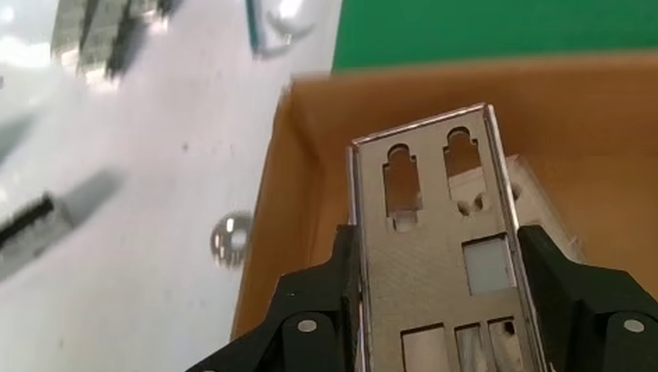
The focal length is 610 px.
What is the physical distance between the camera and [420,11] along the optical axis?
1.084 feet

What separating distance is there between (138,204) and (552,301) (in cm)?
38.7

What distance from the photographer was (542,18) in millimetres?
303

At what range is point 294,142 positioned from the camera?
0.263m

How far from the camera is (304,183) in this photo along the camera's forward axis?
270mm

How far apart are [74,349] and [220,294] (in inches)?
4.15

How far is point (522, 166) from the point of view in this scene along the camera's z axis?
0.253 m

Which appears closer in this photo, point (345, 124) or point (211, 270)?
point (345, 124)

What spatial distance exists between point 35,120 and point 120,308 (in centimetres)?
22.2

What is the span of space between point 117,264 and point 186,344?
0.090m

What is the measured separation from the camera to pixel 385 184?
17.8 centimetres

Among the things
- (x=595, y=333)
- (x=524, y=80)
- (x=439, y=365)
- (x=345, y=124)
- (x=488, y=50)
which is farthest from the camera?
(x=488, y=50)

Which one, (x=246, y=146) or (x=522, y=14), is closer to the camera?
(x=522, y=14)

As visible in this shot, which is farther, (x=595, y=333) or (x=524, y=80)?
(x=524, y=80)

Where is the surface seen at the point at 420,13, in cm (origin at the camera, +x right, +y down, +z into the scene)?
(5.0, -9.3, 33.0)

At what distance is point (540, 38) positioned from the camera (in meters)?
0.297

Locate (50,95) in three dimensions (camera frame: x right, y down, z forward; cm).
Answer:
(-24.1, -7.8, 56.8)

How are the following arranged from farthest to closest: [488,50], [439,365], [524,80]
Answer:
[488,50]
[524,80]
[439,365]

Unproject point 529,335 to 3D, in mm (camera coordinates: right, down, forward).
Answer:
(47, 35, 137)

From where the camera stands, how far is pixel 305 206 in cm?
27.1

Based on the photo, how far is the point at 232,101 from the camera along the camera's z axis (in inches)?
19.67

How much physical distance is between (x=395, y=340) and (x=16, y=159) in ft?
1.568

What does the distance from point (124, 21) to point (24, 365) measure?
0.317 metres
